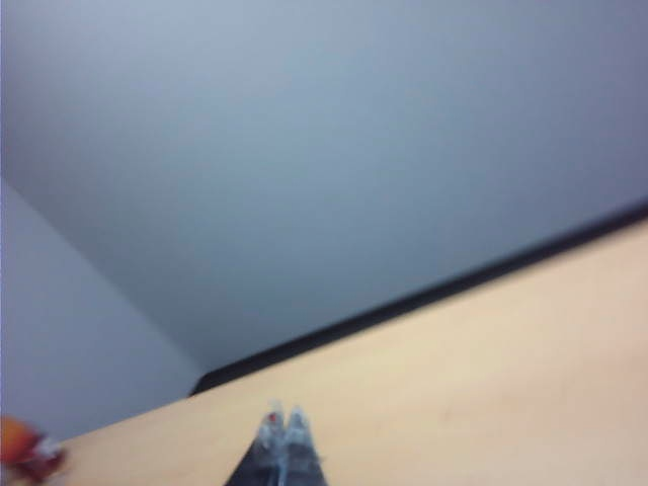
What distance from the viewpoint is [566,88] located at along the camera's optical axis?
148.7 cm

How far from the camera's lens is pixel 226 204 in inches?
79.21

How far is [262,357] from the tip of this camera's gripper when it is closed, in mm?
2715

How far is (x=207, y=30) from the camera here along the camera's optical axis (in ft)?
5.27

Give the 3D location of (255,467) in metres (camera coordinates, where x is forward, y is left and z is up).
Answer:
(0.079, 0.013, -0.039)

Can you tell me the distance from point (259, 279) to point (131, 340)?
0.97m

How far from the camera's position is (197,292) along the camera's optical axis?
240.4 cm

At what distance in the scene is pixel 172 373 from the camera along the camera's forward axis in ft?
9.19

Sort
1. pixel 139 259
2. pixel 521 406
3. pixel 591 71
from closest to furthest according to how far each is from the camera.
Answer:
pixel 521 406
pixel 591 71
pixel 139 259

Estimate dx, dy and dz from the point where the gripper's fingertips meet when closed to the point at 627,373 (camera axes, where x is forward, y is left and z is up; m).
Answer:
(0.328, -0.282, -0.084)

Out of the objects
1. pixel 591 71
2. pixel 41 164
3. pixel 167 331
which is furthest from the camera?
pixel 167 331

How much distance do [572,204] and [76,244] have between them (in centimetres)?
230.4

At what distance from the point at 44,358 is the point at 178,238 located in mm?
862

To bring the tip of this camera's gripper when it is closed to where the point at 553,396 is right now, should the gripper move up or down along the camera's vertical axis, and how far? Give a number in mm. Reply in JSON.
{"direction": "down", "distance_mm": 114}

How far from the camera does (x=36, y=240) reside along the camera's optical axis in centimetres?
237.2

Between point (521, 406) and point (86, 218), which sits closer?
point (521, 406)

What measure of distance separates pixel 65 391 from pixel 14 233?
2.680 ft

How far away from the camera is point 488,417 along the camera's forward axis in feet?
1.57

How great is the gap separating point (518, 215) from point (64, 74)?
1.86 metres

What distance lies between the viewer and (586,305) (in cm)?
51.3

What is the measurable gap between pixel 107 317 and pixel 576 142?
2415mm

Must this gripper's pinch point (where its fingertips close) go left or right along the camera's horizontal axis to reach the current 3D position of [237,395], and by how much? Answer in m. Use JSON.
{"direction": "left", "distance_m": 0.164}

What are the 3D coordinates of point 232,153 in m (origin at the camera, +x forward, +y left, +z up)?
(1.858, 0.393, 0.355)

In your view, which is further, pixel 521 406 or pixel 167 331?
pixel 167 331

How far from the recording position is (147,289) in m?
2.50

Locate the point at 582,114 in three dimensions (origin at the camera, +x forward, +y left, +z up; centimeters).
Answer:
(151.9, -83.0, 41.6)

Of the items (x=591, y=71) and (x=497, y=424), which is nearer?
(x=497, y=424)
